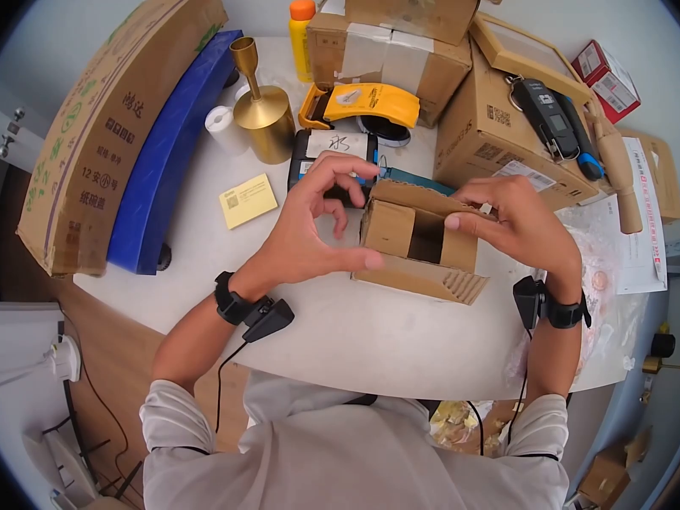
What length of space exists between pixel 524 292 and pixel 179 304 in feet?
1.54

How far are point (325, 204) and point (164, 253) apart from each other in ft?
0.85

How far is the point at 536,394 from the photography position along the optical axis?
10.13 inches

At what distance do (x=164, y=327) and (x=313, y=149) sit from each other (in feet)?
1.19

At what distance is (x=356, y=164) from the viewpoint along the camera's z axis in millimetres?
217

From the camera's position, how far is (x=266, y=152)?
33.9 cm

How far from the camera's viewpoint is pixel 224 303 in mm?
259

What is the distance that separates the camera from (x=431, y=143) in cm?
36.7

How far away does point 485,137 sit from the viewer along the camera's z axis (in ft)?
0.69

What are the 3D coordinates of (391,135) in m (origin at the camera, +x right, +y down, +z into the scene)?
(0.075, -0.174, 0.349)

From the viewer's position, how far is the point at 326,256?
0.22 m

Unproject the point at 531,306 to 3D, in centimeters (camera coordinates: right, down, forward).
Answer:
(21.6, 5.9, 23.3)

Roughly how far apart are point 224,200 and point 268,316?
0.18 meters

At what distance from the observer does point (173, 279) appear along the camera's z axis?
34.4cm

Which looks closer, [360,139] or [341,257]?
[341,257]

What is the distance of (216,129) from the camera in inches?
11.29

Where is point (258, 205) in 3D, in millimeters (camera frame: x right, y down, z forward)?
(-111, -67, 340)

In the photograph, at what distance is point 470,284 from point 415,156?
0.729 feet

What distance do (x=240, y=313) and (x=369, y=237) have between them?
0.17 metres
